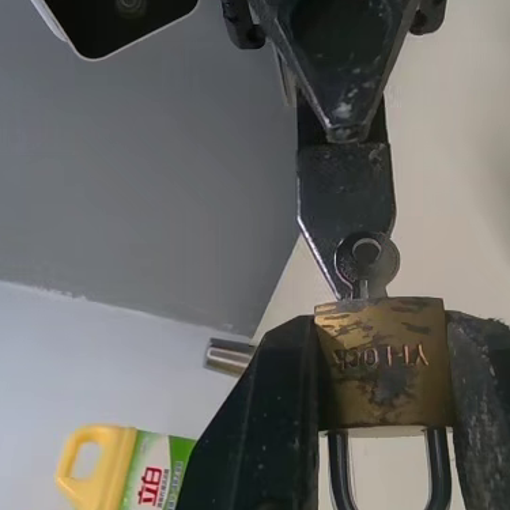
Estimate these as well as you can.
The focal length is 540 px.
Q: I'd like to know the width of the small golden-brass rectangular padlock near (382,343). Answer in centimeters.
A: That'd be about 2.0 cm.
